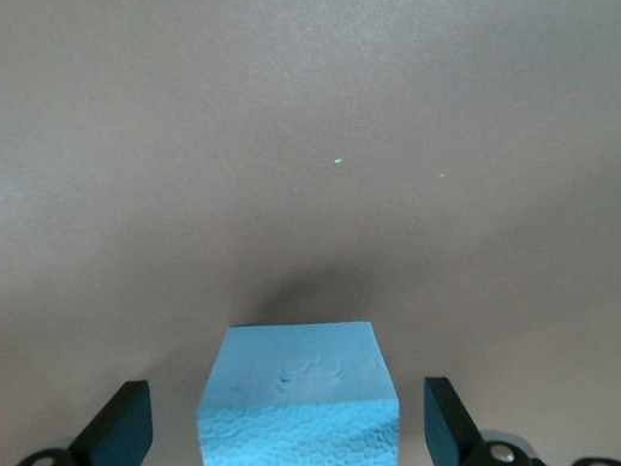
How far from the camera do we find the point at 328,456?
0.456 feet

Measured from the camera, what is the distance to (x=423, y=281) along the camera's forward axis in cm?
19.1

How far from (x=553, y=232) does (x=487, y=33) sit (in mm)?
84

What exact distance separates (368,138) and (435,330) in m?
0.085

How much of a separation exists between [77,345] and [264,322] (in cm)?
7.9

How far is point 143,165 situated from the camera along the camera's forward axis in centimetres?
18.1

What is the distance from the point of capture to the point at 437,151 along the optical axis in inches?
7.11

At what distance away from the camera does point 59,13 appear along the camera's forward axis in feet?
0.555

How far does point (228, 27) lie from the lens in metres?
0.171

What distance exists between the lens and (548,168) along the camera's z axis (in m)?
0.182

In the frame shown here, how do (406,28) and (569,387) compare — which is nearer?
(406,28)

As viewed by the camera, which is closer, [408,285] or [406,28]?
[406,28]

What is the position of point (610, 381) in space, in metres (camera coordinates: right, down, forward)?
(0.131, 0.065, 0.201)

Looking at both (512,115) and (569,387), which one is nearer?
(512,115)

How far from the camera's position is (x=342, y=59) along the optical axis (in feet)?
0.568

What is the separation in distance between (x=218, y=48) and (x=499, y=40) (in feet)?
0.349

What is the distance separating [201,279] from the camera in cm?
19.0

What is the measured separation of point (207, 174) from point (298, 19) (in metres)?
0.068

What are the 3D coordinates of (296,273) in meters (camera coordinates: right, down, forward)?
(-0.006, 0.016, 0.190)

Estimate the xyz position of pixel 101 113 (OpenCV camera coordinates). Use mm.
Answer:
(-80, -46, 177)
